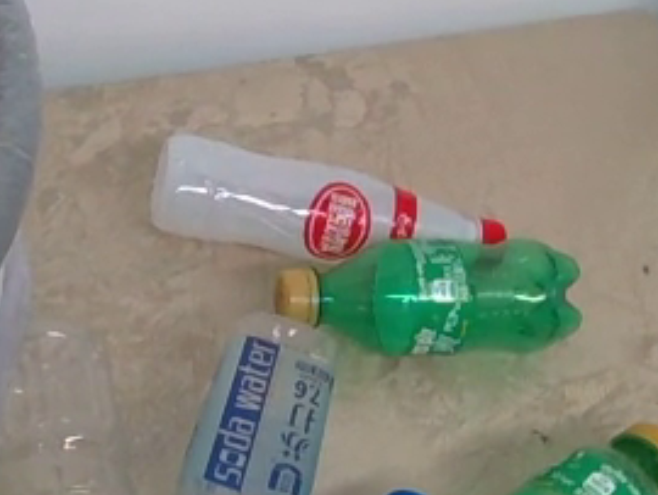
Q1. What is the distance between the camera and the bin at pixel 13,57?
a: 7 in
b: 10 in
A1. a

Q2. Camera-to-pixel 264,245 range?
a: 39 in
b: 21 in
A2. b

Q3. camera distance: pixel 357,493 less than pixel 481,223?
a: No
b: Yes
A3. b

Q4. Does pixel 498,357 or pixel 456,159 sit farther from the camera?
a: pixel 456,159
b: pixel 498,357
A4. a

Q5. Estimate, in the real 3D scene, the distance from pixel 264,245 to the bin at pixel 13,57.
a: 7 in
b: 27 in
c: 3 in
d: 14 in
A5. d

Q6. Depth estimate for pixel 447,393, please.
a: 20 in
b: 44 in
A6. a

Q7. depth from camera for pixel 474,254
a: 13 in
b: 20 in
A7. b

